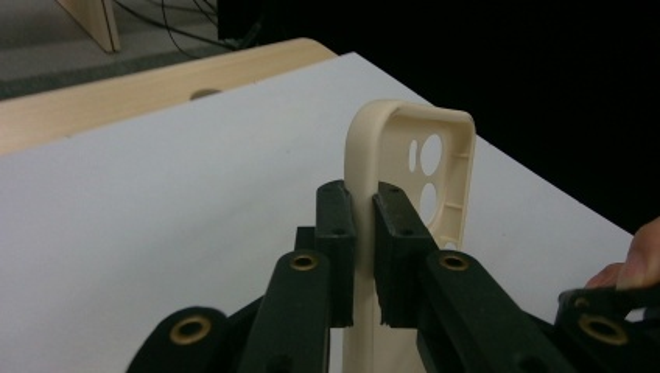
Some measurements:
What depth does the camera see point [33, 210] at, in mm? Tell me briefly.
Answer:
Along the camera's viewing axis, point [33, 210] is 241 mm out.
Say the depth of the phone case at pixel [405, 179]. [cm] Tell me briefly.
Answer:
The phone case at pixel [405, 179] sits 17.2 cm from the camera.
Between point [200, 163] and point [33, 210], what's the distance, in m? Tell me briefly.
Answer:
As the crow flies, point [200, 163] to point [33, 210] is 0.122 m.
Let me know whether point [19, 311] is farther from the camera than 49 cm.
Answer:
nope
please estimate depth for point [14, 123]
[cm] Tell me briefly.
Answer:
The estimated depth of point [14, 123] from the camera is 31.2 cm.
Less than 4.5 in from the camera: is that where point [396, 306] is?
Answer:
yep
